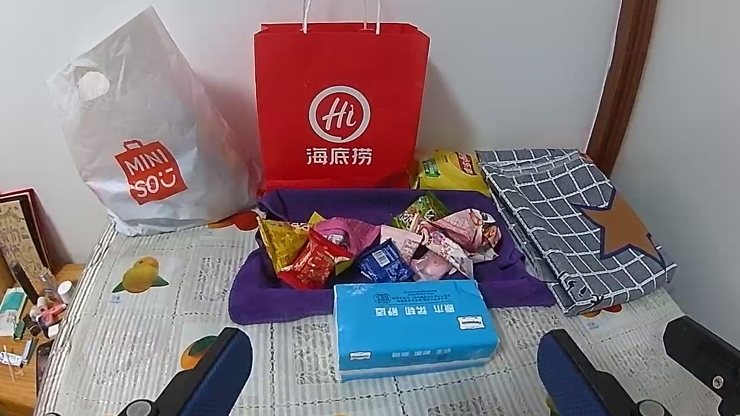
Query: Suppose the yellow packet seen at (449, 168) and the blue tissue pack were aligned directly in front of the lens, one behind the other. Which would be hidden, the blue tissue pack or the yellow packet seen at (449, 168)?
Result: the yellow packet
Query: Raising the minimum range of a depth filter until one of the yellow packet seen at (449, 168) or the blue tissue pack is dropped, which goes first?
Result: the blue tissue pack
